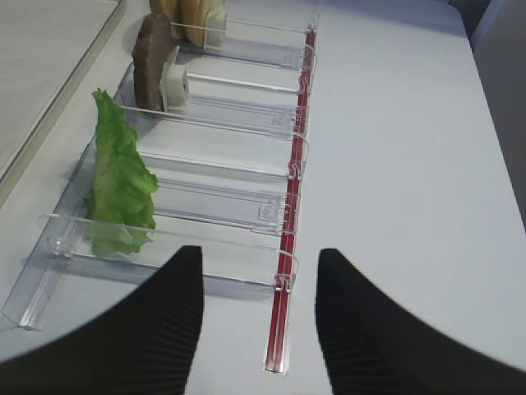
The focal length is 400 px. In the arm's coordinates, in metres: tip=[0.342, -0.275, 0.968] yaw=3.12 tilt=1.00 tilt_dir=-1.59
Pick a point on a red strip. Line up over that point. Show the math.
Red strip: pixel (274, 362)
Where the gripper would land: (262, 377)
Offset right in the picture: about 0.008 m
Offset up in the picture: about 0.009 m
Picture right, in the arm's axes = (cos(yaw), sin(yaw)) = (cos(3.12), sin(3.12)) = (-1.000, 0.022)
Picture up, in the arm's axes = (-sin(yaw), cos(yaw)) = (-0.022, -1.000)
Move = offset right * picture right + offset up * picture up = 0.008 * (-1.000, 0.022) + 0.009 * (-0.022, -1.000) = (-0.008, -0.009) m
Goal = tip + move = (0.342, -0.275) + (-0.008, -0.009) = (0.334, -0.284) m
Distance to move = sqrt((-0.008)^2 + (-0.009)^2) = 0.012 m
Already lined up (within 0.02 m)? 0.012 < 0.02, so yes
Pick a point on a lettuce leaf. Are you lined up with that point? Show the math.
Lettuce leaf: pixel (119, 199)
Where the gripper would land: (262, 377)
Offset right in the picture: about -0.096 m
Offset up in the picture: about 0.098 m
Picture right, in the arm's axes = (cos(yaw), sin(yaw)) = (cos(3.12), sin(3.12)) = (-1.000, 0.022)
Picture up, in the arm's axes = (-sin(yaw), cos(yaw)) = (-0.022, -1.000)
Move = offset right * picture right + offset up * picture up = -0.096 * (-1.000, 0.022) + 0.098 * (-0.022, -1.000) = (0.094, -0.100) m
Goal = tip + move = (0.342, -0.275) + (0.094, -0.100) = (0.436, -0.375) m
Distance to move = sqrt(0.094^2 + (-0.100)^2) = 0.137 m
Lined up (within 0.02 m)? 0.137 >= 0.02, so no
